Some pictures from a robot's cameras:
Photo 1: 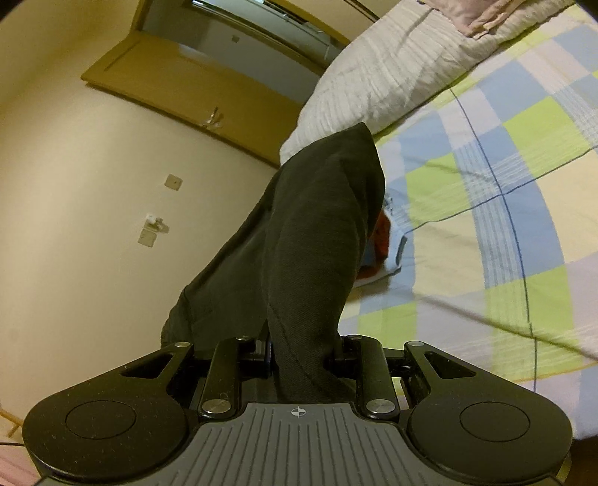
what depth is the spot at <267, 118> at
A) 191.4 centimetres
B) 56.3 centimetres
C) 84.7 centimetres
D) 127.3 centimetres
A) 191.4 centimetres
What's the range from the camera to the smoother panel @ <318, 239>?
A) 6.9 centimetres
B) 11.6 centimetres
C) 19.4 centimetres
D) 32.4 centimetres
B) 11.6 centimetres
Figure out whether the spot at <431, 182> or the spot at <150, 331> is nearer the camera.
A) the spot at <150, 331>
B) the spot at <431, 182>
B) the spot at <431, 182>
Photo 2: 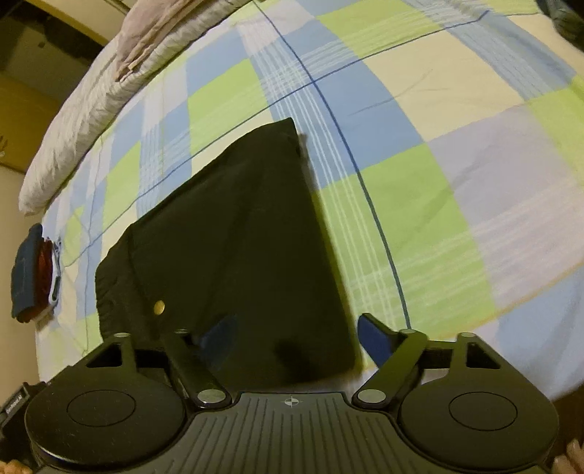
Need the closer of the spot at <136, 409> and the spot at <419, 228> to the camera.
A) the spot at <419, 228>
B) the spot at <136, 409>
B) the spot at <136, 409>
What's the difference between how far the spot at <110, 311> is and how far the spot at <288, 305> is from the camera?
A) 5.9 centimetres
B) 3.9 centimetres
A) 5.9 centimetres
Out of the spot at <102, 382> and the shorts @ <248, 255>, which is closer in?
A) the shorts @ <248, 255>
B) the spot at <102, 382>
B) the spot at <102, 382>
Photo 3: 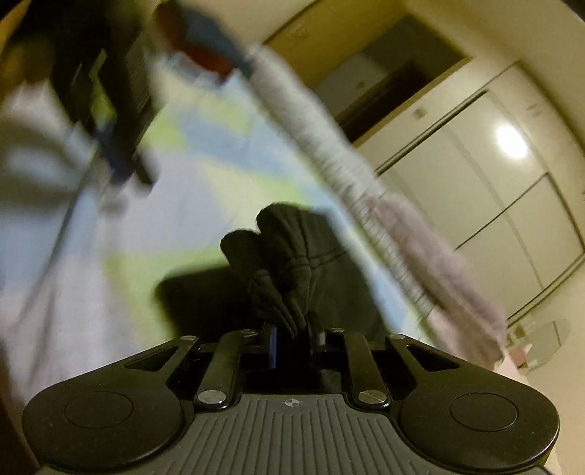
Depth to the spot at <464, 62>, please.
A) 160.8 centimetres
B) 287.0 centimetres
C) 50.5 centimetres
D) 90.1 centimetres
A) 160.8 centimetres
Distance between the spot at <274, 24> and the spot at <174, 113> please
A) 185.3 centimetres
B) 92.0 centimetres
A) 185.3 centimetres
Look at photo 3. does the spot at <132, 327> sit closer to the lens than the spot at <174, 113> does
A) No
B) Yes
B) Yes
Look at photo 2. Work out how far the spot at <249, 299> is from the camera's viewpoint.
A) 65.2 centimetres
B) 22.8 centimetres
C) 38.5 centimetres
B) 22.8 centimetres
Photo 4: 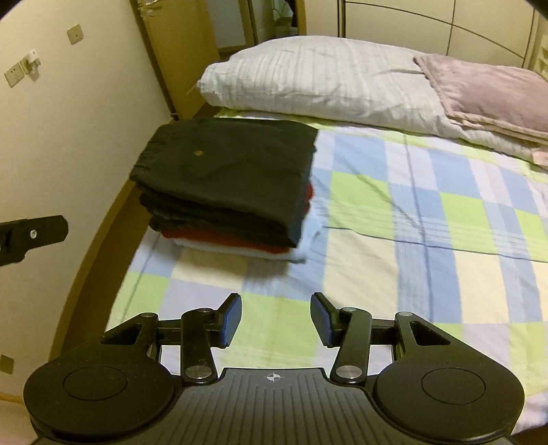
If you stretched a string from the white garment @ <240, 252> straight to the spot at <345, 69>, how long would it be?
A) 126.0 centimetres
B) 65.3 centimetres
B) 65.3 centimetres
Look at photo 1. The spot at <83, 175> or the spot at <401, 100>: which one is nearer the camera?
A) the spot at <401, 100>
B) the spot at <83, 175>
A) the spot at <401, 100>
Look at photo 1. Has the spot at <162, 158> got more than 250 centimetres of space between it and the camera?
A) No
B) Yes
A) No
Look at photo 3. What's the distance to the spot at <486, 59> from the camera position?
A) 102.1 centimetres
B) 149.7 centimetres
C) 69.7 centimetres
B) 149.7 centimetres
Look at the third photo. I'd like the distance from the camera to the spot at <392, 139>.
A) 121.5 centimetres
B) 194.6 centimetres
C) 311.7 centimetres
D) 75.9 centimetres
B) 194.6 centimetres
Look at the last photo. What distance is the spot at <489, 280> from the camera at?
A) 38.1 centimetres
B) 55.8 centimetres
A) 38.1 centimetres
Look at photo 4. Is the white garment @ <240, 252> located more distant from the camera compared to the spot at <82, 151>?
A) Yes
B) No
B) No
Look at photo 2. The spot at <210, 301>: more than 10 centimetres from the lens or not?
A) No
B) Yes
B) Yes
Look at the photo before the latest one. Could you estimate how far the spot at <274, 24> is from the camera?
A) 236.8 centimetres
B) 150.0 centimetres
B) 150.0 centimetres
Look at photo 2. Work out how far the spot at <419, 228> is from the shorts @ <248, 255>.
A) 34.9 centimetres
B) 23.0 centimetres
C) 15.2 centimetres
C) 15.2 centimetres
